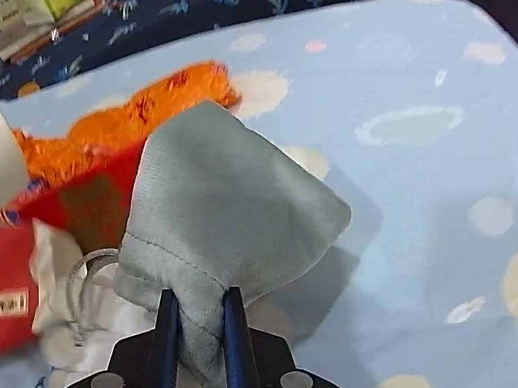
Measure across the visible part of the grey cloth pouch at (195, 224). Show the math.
True size ≈ 5.8 cm
Edge pixels: (137, 175), (272, 290)
Apparent size = sqrt((272 - 137)^2 + (290 - 175)^2) = 177 px
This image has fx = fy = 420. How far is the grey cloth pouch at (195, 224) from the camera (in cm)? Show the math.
Distance = focal length * true size / apparent size = 420 * 5.8 / 177 = 13.8 cm
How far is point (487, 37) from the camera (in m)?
0.26
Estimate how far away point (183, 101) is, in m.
0.28
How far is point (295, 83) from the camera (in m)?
0.29
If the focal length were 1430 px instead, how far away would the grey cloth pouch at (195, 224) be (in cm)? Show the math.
Distance = focal length * true size / apparent size = 1430 * 5.8 / 177 = 46.9 cm
